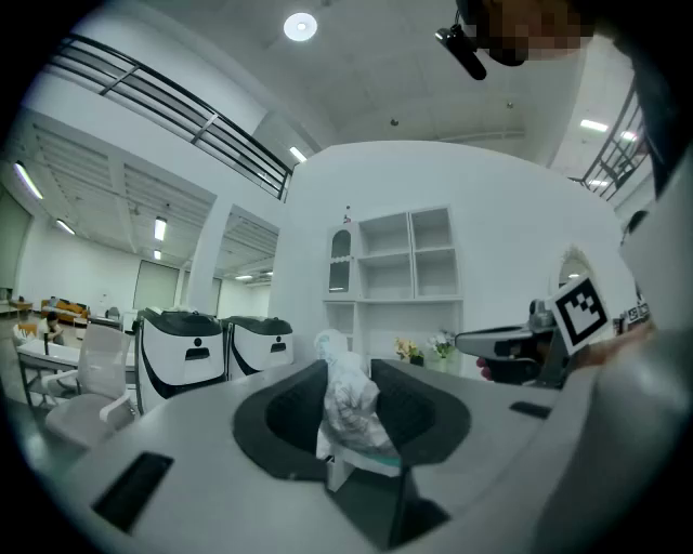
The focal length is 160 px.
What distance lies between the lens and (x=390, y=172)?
149.8 cm

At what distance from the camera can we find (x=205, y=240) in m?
1.415

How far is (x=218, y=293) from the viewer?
5.873 m

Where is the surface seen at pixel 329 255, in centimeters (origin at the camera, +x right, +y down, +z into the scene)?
(-15.2, -17.7, 135.7)

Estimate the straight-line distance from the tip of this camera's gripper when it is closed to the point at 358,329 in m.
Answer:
1.108

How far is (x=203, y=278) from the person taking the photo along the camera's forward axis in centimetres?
138.6

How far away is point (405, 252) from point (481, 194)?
2.680 ft

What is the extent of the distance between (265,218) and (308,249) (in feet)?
2.905

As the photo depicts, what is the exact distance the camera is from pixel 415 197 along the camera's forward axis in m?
1.292

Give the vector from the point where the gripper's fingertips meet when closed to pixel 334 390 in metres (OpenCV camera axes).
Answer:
(-0.018, 0.025, -0.010)

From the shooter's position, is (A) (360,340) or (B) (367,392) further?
(A) (360,340)

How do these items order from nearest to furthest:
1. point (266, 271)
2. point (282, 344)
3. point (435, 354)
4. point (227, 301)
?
point (435, 354) → point (282, 344) → point (266, 271) → point (227, 301)

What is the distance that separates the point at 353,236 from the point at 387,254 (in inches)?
12.72

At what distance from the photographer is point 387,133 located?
3.042 metres

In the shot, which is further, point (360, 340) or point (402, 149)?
point (402, 149)

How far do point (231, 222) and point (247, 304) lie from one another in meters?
4.727

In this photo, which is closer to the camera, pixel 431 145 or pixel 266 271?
pixel 431 145

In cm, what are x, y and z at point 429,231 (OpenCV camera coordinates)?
(65.6, -37.1, 121.0)

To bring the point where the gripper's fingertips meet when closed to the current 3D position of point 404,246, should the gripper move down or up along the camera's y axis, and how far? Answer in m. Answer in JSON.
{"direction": "up", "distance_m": 0.310}

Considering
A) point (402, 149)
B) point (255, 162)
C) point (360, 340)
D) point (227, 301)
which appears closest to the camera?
point (360, 340)

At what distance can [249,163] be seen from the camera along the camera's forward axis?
79.08 inches

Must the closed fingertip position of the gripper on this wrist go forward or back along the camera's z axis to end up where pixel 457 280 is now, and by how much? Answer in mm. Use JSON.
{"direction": "forward", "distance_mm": 800}

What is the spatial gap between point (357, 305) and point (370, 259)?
1.196ft

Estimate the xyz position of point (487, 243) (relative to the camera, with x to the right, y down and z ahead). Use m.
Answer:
(0.960, -0.226, 0.908)

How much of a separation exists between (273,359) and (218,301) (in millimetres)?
6600

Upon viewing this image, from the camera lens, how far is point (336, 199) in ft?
5.942

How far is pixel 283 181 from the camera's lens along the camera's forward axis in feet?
8.507
